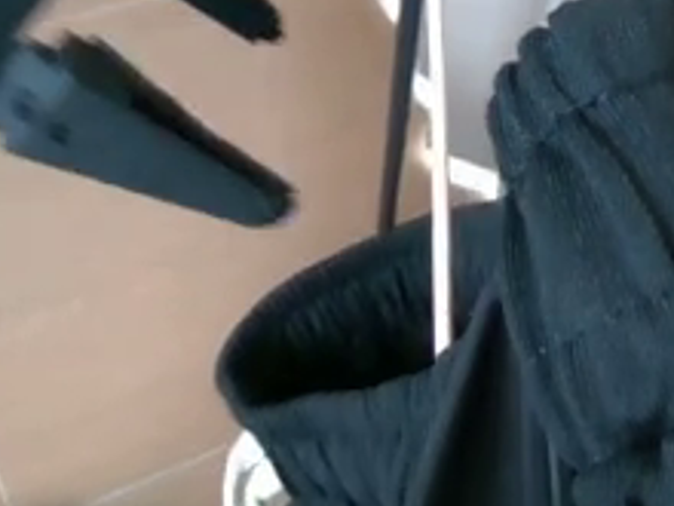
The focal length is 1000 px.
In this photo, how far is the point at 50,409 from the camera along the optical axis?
1.464 m

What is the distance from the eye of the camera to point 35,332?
1515mm

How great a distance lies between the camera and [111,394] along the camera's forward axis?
147.3 centimetres

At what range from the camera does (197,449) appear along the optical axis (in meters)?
1.437

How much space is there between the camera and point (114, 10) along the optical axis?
5.738 feet

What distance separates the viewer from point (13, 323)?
1519mm
